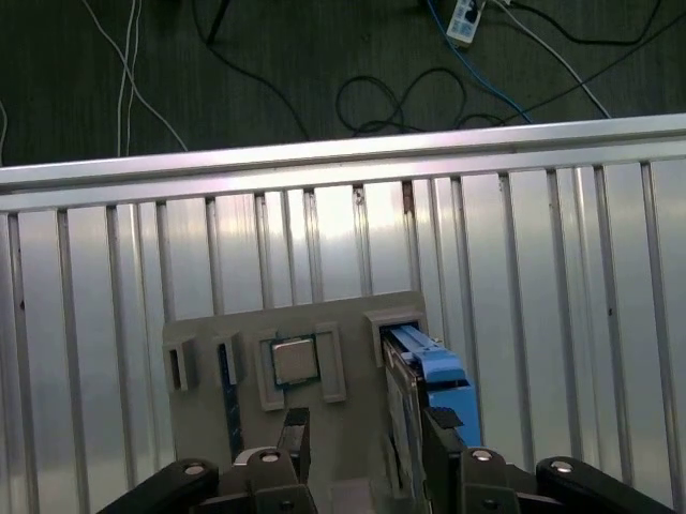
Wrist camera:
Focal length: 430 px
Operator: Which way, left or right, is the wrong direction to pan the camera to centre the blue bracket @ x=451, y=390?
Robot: left
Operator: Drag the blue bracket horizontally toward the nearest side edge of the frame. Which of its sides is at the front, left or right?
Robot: right
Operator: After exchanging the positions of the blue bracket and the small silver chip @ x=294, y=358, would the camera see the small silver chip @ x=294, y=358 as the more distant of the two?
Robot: no
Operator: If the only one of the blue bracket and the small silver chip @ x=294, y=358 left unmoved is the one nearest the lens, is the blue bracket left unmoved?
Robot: yes
